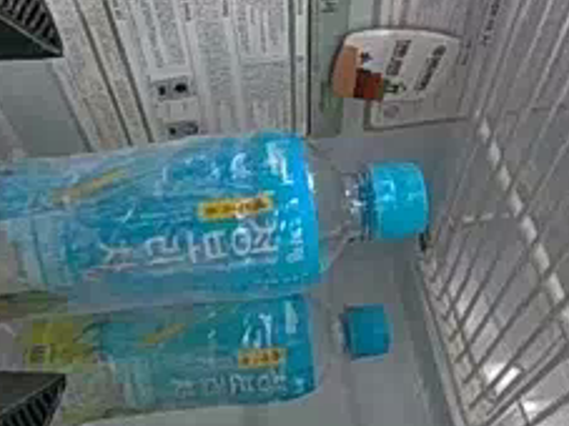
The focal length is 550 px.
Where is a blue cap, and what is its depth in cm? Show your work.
Position in the image: (364, 322)
Opposite edges: (365, 306), (365, 357)
Size in the image = 357 - 306 = 51 px
Actual size ~ 2.7 cm
Depth = focal length * actual size / size in the image = 550 * 2.7 / 51 = 29.1 cm
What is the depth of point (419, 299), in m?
0.46
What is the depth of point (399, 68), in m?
0.31
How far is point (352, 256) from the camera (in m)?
0.48
